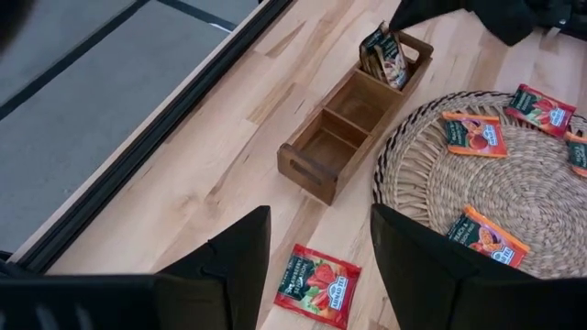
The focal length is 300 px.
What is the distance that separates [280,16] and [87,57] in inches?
62.59

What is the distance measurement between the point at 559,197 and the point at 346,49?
1.136 ft

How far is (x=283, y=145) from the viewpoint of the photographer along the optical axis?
0.316 m

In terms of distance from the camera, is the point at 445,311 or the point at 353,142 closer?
the point at 445,311

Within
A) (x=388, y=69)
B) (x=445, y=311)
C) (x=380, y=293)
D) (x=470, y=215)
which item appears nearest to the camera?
(x=445, y=311)

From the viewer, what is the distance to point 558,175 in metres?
0.367

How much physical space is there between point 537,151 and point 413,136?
16.0 centimetres

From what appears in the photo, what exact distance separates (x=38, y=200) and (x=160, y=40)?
1.003 metres

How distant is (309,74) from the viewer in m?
0.443

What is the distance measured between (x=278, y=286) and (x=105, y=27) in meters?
1.995

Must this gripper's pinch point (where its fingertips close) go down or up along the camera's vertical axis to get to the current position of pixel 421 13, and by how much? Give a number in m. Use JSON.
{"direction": "up", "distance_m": 0.181}

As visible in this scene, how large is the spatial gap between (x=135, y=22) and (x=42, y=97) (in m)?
0.649

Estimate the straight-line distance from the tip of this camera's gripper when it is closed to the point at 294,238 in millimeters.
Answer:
228

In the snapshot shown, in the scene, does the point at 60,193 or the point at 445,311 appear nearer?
the point at 445,311

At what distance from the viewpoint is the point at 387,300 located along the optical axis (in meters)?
0.302

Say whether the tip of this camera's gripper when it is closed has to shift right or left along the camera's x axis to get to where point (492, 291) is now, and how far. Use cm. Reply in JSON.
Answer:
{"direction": "right", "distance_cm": 2.3}

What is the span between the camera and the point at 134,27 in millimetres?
1699

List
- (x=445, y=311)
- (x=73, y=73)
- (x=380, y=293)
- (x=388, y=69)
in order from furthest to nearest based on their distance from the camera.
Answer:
(x=73, y=73) → (x=388, y=69) → (x=380, y=293) → (x=445, y=311)

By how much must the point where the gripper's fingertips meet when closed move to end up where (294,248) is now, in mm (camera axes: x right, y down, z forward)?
(-11, 69, 213)

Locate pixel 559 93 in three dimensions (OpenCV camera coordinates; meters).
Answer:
(0.391, -0.111, 0.435)

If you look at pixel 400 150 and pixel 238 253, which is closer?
pixel 238 253

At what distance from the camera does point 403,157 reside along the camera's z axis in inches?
14.78

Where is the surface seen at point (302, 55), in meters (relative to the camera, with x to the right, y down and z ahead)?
(0.011, -0.175, 0.461)

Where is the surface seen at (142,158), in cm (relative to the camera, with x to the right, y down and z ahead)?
(-18.8, -1.2, 36.4)

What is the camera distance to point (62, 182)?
50.21 inches

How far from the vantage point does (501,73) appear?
0.451 meters

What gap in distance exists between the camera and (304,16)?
1.652ft
